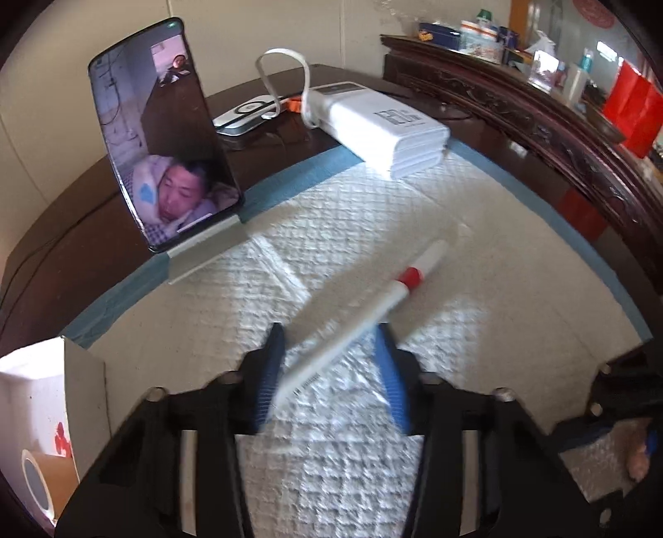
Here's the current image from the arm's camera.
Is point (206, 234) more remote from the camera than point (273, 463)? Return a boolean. True
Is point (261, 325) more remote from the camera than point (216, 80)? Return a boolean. False
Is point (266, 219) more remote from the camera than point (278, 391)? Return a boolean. True
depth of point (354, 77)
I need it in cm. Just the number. 36.3
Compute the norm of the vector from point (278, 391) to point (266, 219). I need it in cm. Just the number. 11.4
